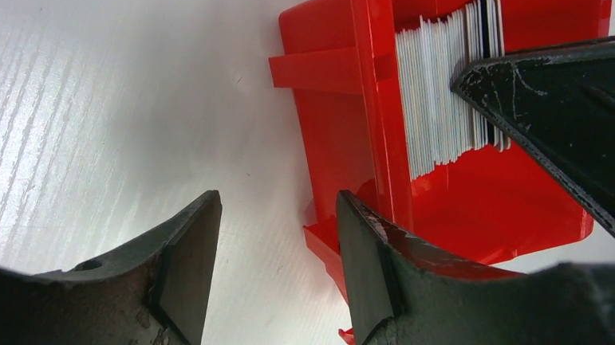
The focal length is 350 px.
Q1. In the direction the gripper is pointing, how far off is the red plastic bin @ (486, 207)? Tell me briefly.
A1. About 0.027 meters.

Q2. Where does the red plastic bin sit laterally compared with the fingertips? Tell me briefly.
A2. My estimate is 0.127 meters right.

